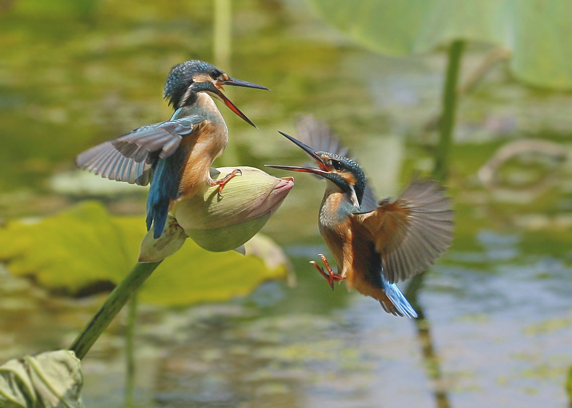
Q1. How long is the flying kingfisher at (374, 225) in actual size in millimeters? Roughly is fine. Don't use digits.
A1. one hundred sixty millimetres

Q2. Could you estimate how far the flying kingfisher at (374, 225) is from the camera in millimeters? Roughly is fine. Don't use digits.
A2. nine hundred twelve millimetres

